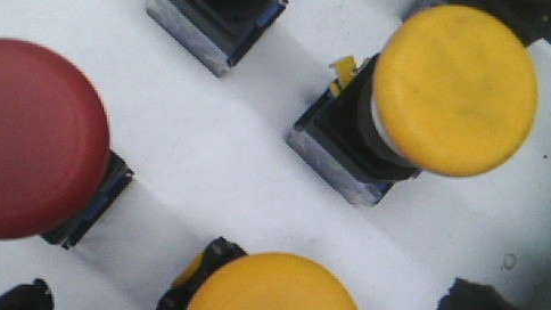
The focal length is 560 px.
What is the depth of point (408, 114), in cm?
12.0
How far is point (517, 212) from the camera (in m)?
0.204
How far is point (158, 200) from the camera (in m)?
0.181
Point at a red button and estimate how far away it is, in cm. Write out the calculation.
Position in the image: (2, 139)
Endpoints: (1, 39), (1, 237)
Size in the image = 237 − 39 = 198 px
Real size ≈ 3.7 cm
Distance = focal length × real size ÷ size in the image = 560 × 3.7 ÷ 198 = 10.5 cm
